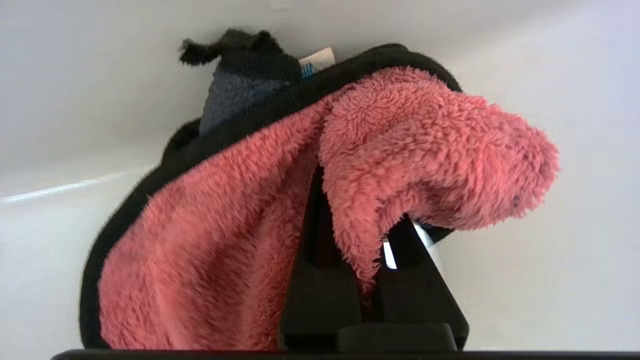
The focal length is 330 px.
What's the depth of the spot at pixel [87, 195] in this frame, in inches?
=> 6.0 in.
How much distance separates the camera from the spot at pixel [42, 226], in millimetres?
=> 154 mm.
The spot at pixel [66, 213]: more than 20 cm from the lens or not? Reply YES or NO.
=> NO.
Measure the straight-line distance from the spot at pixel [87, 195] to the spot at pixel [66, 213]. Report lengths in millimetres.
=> 14 mm.
